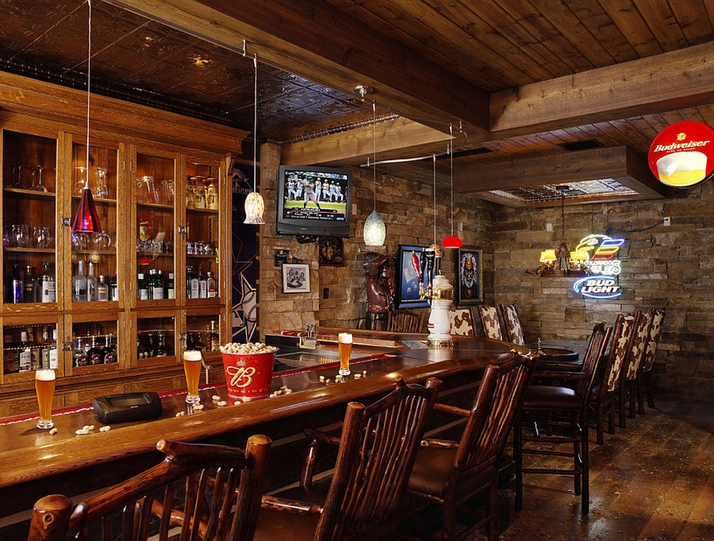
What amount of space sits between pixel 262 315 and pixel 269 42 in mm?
2899

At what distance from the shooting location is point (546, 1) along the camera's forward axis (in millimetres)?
2758

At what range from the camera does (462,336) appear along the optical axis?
14.3 ft

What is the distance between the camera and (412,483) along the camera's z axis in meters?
2.22

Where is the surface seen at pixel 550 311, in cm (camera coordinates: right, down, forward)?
(289, 62, 823)

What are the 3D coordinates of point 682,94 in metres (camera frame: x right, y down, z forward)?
(1.92, -1.04, 3.25)

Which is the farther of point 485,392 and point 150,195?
point 150,195

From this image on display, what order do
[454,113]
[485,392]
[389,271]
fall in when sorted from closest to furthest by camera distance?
[485,392] → [454,113] → [389,271]

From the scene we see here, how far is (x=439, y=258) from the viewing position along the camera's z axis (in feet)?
23.3

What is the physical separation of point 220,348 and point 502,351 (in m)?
2.00

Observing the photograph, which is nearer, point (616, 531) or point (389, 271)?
point (616, 531)

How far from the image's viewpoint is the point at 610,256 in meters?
7.67

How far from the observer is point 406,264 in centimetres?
666

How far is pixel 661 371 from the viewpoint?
284 inches

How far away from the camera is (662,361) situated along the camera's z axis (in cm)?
721

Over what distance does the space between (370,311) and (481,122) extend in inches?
106

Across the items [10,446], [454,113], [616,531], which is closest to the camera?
[10,446]

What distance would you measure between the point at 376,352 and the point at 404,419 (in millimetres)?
1895

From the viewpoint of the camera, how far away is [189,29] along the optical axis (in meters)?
2.54

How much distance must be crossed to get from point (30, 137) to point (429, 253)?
15.3ft

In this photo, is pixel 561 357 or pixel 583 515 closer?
pixel 583 515

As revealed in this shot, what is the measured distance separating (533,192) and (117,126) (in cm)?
550

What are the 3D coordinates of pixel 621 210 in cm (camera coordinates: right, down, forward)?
(368, -83, 766)
